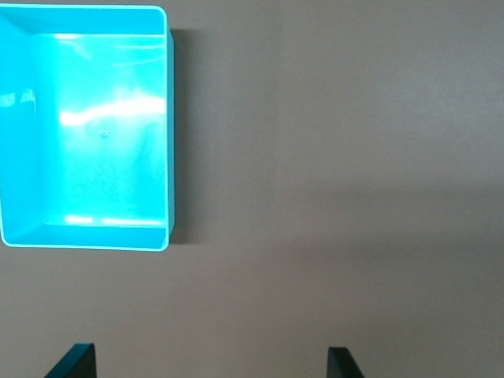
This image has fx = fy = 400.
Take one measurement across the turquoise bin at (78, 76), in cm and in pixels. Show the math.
Physical span ≈ 32.2 cm
Opposite edges: (76, 5), (76, 247)
Span in pixels = 247 − 5 = 242 px
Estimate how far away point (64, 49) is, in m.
0.60
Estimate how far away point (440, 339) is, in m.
0.68
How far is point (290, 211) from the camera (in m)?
0.64
